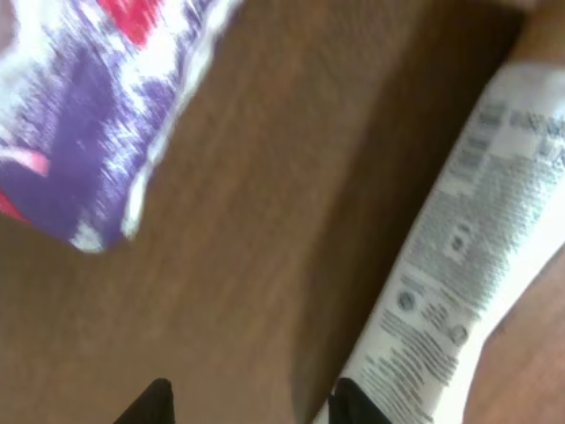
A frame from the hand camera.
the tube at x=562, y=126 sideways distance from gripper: right 8.9 cm
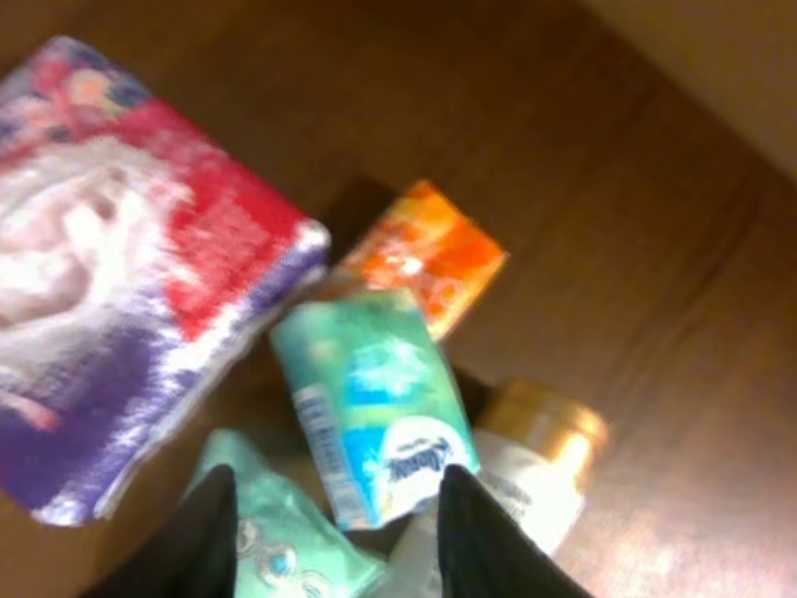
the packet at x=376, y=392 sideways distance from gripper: right 1.6 cm
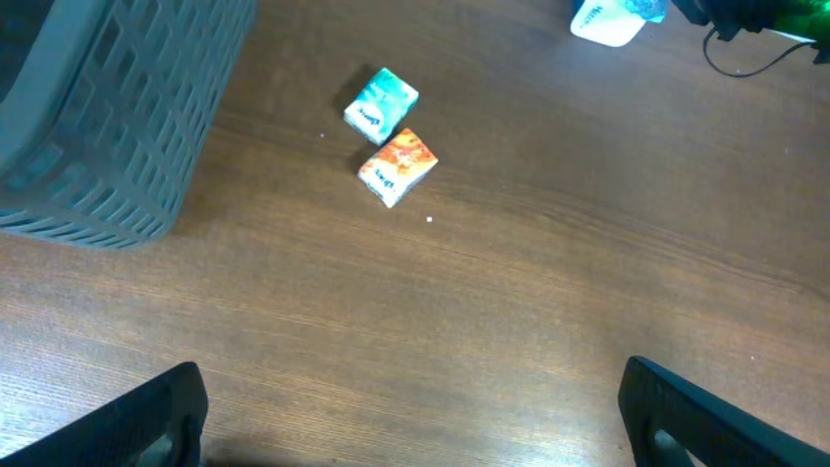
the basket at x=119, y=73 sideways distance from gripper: left 17.4 cm
